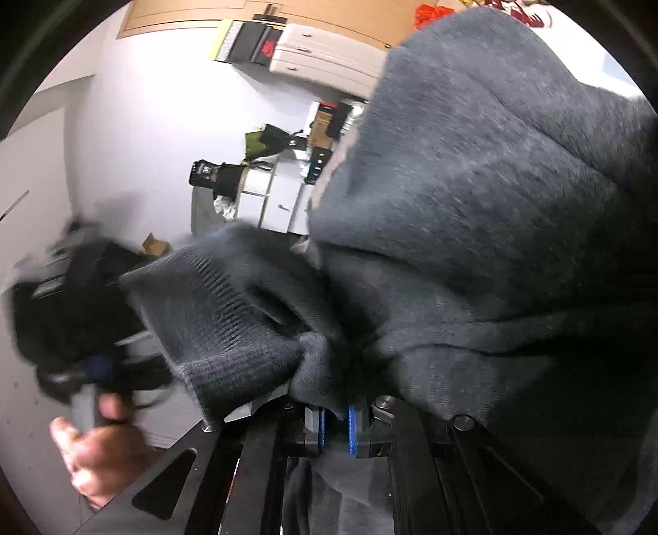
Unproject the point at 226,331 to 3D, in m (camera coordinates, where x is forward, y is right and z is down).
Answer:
(0.087, -0.040, 0.017)

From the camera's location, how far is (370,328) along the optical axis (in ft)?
0.39

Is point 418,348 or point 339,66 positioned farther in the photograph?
point 339,66

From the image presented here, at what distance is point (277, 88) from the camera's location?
3.695 ft

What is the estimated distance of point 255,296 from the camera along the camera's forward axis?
0.10m

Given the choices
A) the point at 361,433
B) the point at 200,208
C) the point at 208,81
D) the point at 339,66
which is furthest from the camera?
the point at 200,208

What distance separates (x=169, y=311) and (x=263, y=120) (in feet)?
5.18

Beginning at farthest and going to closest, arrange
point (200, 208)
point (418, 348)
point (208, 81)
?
point (200, 208) > point (208, 81) > point (418, 348)

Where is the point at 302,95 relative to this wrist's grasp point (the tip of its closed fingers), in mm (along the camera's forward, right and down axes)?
(1045, -191, -1124)

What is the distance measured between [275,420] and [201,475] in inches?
1.31

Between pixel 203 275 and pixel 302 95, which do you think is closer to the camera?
pixel 203 275

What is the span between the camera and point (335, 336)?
10.4cm

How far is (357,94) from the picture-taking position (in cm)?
88.8

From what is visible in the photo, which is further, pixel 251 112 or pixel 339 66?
pixel 251 112

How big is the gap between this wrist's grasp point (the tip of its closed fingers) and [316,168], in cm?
98.4

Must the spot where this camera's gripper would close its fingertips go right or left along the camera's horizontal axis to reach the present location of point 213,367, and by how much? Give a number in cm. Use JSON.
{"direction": "left", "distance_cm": 4.2}

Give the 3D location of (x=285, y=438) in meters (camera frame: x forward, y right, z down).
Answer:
(0.072, -0.017, 0.051)

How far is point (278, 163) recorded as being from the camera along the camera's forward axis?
1.26 m

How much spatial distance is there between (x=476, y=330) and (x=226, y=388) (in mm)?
95

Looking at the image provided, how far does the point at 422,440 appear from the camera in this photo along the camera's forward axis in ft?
0.20

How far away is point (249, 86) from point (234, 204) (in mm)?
736

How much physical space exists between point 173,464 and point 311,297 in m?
0.08

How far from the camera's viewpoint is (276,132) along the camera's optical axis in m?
1.16

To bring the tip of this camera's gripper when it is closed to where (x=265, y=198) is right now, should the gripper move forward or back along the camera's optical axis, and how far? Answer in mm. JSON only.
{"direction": "forward", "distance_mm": 1111}

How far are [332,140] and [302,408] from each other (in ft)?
3.45

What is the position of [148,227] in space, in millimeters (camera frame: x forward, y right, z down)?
(1619, -1515, -453)

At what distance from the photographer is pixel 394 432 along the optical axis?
0.224 ft
